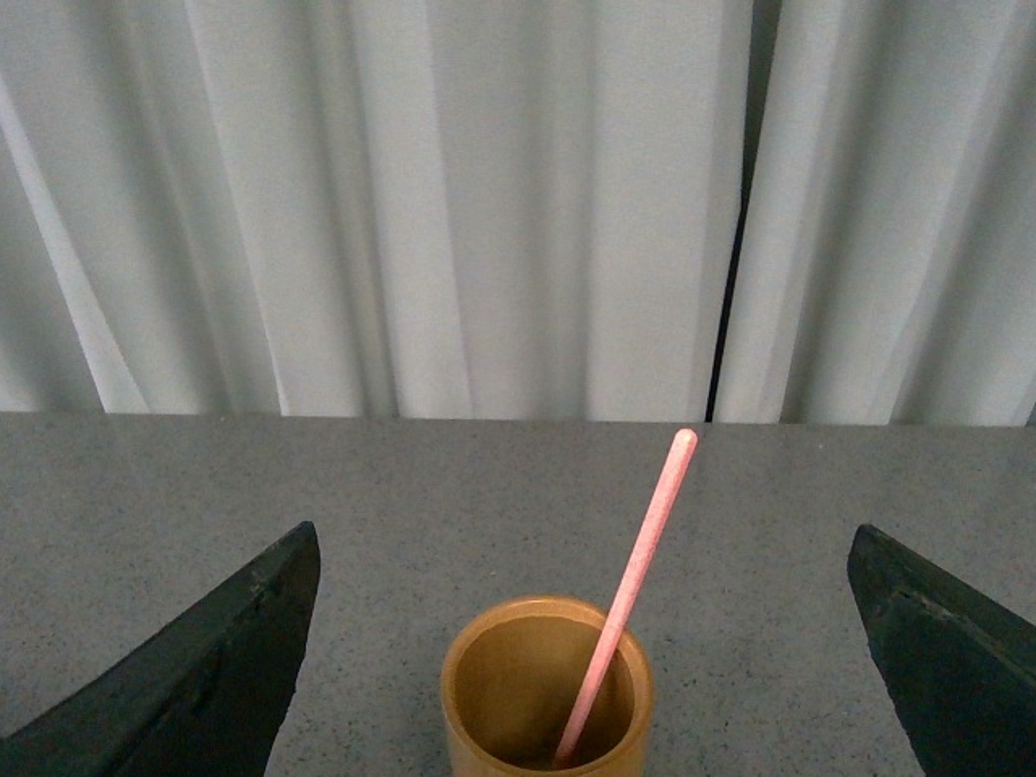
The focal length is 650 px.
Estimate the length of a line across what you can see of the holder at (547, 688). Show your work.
Actual size ≈ 8.3 cm
Edge pixels: (441, 686), (653, 686)
Size in pixels = 653 - 441 = 212 px
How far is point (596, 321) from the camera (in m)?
0.611
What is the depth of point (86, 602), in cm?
45.6
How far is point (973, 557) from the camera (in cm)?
48.3
